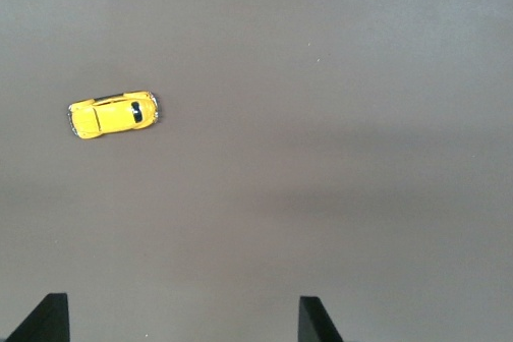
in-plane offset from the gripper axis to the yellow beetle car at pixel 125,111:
Left 9cm, up 8cm.
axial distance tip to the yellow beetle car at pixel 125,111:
33cm.
